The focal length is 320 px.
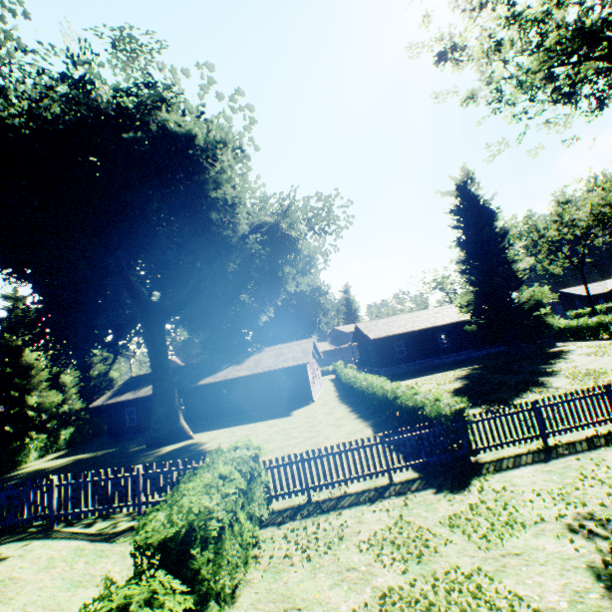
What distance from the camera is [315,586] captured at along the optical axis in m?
6.04

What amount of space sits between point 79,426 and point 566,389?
4227 centimetres

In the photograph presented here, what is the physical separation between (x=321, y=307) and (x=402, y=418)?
3641 centimetres

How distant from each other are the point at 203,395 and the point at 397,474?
23426mm

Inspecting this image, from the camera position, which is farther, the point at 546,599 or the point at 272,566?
the point at 272,566

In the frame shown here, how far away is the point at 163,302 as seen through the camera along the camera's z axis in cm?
2369

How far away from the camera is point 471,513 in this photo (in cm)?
728

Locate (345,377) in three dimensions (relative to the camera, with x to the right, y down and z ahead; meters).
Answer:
(3.24, 5.94, 26.70)

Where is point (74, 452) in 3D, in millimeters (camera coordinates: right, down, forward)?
(-20673, 12997, 28266)

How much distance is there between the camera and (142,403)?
3048 centimetres

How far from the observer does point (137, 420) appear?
30335 mm

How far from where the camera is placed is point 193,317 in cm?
2752

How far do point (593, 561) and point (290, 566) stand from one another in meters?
5.39

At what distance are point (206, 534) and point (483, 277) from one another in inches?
1345

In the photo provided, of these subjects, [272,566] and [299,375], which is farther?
[299,375]

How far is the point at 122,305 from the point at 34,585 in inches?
858

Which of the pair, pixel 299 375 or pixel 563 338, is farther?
pixel 563 338

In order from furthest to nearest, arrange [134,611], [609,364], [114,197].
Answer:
1. [609,364]
2. [114,197]
3. [134,611]

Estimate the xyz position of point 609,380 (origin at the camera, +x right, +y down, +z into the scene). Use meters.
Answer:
(14.69, 3.60, 15.72)

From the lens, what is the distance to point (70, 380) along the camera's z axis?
3499cm

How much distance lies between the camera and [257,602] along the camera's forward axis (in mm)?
5932

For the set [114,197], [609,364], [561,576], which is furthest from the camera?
[609,364]

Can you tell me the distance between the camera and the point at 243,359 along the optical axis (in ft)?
107
